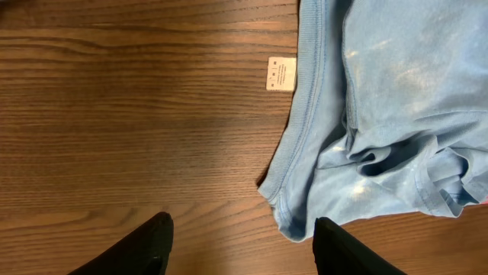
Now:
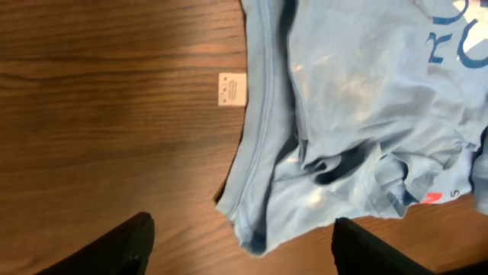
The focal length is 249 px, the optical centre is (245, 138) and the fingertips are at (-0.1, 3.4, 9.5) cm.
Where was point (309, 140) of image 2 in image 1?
[359, 129]
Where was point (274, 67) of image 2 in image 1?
[325, 52]
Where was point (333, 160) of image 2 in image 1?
[383, 151]
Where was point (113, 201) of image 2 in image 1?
[163, 169]
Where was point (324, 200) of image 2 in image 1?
[368, 192]
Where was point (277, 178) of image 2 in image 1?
[321, 166]
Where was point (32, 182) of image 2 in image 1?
[94, 143]
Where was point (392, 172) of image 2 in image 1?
[448, 168]
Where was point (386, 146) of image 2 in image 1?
[444, 139]
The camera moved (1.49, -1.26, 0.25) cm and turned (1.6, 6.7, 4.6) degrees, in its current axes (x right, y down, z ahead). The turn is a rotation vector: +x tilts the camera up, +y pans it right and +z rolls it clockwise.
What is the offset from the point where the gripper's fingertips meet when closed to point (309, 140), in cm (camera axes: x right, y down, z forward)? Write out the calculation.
In image 1: (359, 129)
Lens distortion: small
Corrected for the turn = (359, 129) rotated by (-1.6, -6.7, -4.6) degrees = (325, 129)
Shift in x = 325 - 309 = 16 px
Pixels from centre = 325 - 245 = 80 px
Depth = (focal length * move right - pixels from centre * move ahead) / shift = (249 * 1.49 - 80 * 0.25) / 16 = (371.01 - 20) / 16 = 351.01 / 16 = 21.9 cm
Right of the camera = (x - centre x) * depth / focal length = (309 - 245) * 21.9 / 249 = 5.6 cm
Down from the camera = (y - centre y) * depth / focal length = (140 - 138) * 21.9 / 249 = 0.2 cm
Offset = (right, down, depth) - fingertips = (5.6, 0.2, 21.9) - (-0.1, 3.4, 9.5) = (5.7, -3.2, 12.4) cm
Would closing now pinch that exact spot? no
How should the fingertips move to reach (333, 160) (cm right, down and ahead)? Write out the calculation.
In image 1: (383, 151)
Lens distortion: small
Corrected for the turn = (383, 151) rotated by (-1.6, -6.7, -4.6) degrees = (348, 148)
Shift in x = 348 - 333 = 15 px
Pixels from centre = 348 - 245 = 103 px
Depth = (focal length * move right - pixels from centre * move ahead) / shift = (249 * 1.49 - 103 * 0.25) / 15 = (371.01 - 25.75) / 15 = 345.26 / 15 = 23.0 cm
Right of the camera = (x - centre x) * depth / focal length = (333 - 245) * 23.0 / 249 = 8.1 cm
Down from the camera = (y - centre y) * depth / focal length = (160 - 138) * 23.0 / 249 = 2.0 cm
Offset = (right, down, depth) - fingertips = (8.1, 2.0, 23.0) - (-0.1, 3.4, 9.5) = (8.2, -1.4, 13.5) cm
Would closing now pinch that exact spot? no
